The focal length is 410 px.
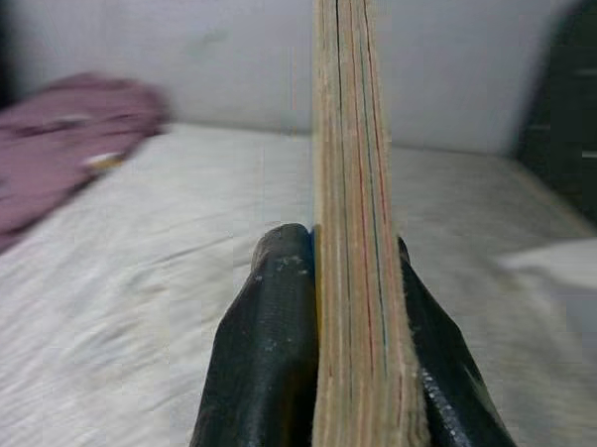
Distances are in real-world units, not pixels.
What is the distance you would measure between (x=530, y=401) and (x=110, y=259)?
2.277ft

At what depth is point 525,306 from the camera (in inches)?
25.73

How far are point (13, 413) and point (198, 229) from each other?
0.422 m

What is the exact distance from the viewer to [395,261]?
0.068 m

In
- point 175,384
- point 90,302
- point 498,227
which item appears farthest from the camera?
point 498,227

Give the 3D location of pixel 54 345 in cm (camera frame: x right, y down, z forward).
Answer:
(-34.3, 17.1, 56.4)

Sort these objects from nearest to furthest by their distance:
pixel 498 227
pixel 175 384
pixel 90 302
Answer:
pixel 175 384, pixel 90 302, pixel 498 227

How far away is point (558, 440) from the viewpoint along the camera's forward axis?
46.7cm

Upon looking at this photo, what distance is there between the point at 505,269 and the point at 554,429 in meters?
0.321

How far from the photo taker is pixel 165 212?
0.867 metres

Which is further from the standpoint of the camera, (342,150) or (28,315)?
(28,315)

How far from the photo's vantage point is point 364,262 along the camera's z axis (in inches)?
2.68

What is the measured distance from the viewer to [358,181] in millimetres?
76

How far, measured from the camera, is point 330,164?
3.11 inches

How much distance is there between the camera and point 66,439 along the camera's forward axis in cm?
45.0

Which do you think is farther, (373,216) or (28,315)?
(28,315)

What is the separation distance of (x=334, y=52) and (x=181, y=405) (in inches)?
19.46

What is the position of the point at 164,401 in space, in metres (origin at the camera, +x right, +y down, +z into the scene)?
(-0.164, 0.218, 0.491)

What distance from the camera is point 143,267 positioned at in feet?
2.339

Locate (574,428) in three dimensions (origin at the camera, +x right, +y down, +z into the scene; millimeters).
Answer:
(331, 246, 481)

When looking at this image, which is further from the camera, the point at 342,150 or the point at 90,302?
the point at 90,302

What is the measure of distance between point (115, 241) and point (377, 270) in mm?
804

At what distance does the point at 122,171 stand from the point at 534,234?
98.2 centimetres
